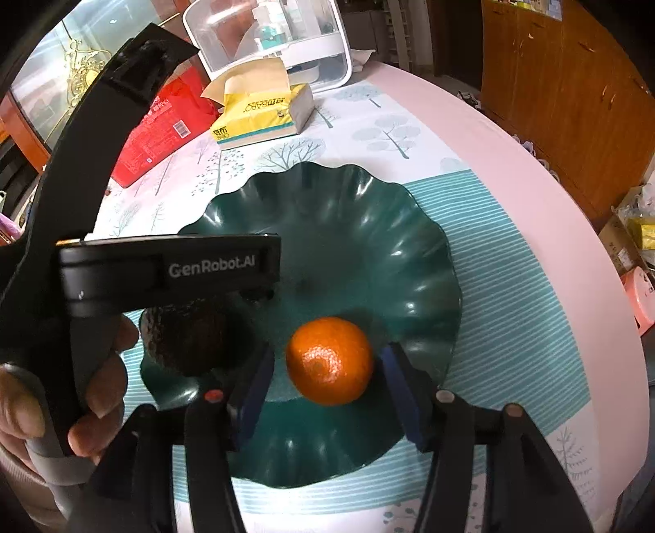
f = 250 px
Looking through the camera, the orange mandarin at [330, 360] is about 11.0 cm away.
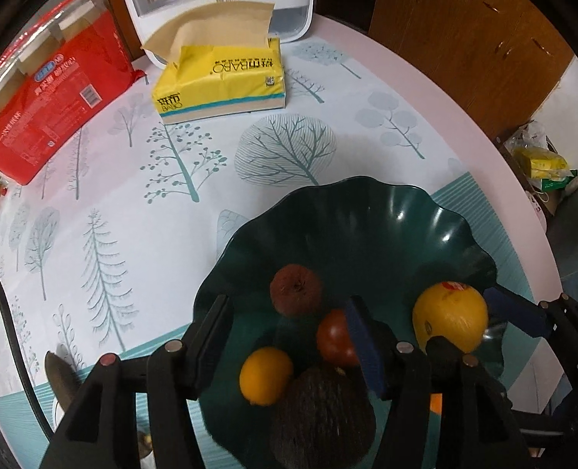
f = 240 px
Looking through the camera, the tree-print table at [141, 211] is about 18.4 cm away.
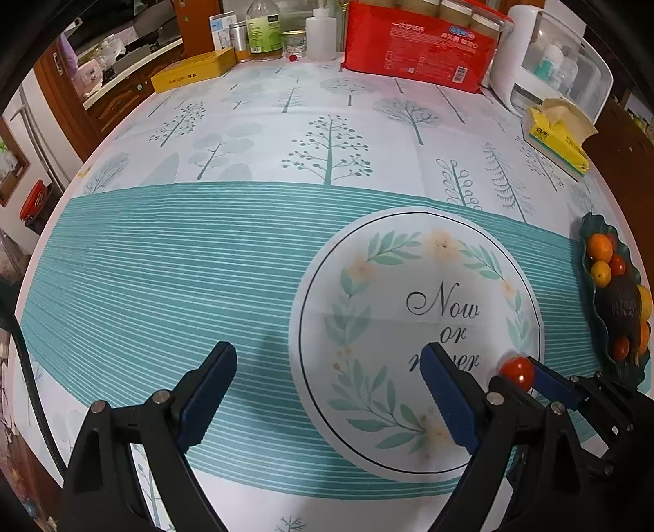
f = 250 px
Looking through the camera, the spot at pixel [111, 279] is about 16.5 cm away.
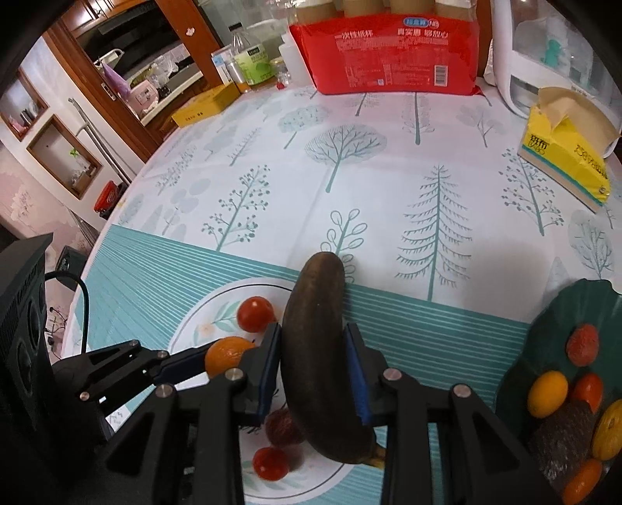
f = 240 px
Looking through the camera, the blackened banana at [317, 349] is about 10.5 cm away.
